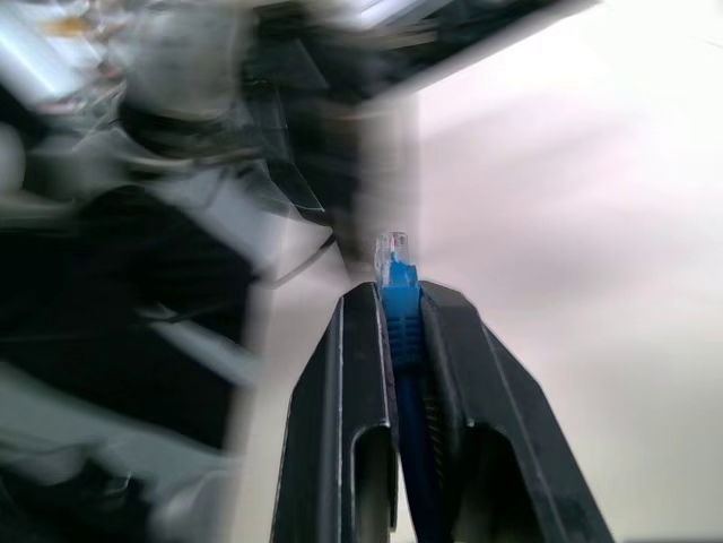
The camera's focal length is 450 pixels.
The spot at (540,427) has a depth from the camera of 6.0 cm.
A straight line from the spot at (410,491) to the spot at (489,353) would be 2.4 cm long.
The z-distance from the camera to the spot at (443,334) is 7.1 cm.
